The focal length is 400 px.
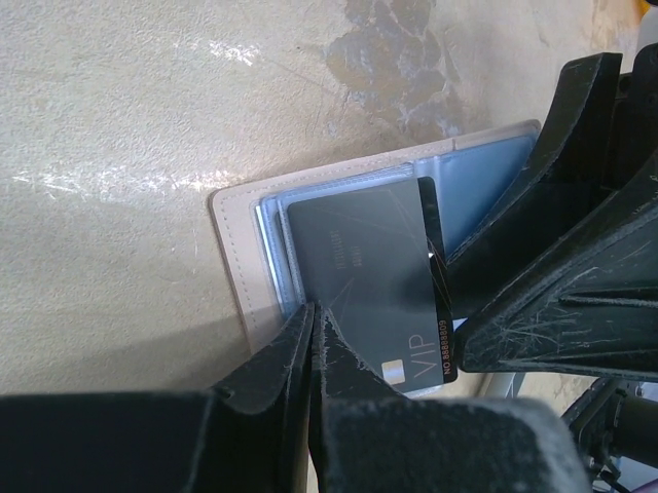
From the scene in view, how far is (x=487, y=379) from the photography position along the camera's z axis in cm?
25.2

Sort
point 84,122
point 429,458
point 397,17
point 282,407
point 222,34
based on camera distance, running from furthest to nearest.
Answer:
point 397,17
point 222,34
point 84,122
point 282,407
point 429,458

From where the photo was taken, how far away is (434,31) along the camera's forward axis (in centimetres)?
20.6

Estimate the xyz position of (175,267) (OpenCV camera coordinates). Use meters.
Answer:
(-0.051, 0.006, 0.126)

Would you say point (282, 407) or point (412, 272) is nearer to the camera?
point (282, 407)

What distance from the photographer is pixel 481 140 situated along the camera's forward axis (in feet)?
0.542

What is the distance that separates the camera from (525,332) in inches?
4.67

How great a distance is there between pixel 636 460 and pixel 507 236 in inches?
15.31

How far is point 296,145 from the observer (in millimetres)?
154

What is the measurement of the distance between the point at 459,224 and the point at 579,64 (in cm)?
7.7

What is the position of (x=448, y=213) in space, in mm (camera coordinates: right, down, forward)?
(46, -15, 163)

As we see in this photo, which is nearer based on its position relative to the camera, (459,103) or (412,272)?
(412,272)

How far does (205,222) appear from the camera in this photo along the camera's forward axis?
132 millimetres

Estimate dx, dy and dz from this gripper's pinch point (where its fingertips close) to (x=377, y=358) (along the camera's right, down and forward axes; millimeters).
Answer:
(25, 19, 11)

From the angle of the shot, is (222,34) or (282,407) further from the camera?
(222,34)

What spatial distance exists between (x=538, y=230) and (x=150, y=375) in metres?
0.146

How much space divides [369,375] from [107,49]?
11.2cm

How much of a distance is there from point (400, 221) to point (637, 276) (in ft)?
0.245

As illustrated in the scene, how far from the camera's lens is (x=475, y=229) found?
0.168m

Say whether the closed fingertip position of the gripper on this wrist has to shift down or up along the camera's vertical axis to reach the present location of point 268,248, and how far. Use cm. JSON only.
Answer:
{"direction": "up", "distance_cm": 2.5}

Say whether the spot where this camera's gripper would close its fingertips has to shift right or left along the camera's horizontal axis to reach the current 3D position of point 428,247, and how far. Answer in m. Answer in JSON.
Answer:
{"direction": "right", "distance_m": 0.043}

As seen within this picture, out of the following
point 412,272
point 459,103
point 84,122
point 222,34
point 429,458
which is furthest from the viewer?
point 459,103

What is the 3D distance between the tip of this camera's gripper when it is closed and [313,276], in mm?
14

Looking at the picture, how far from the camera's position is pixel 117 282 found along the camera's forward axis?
0.116 m

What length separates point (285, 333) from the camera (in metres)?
0.113

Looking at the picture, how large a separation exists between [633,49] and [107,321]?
0.558 m

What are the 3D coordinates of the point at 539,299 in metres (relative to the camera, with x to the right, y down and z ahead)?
(0.059, 0.014, 0.116)
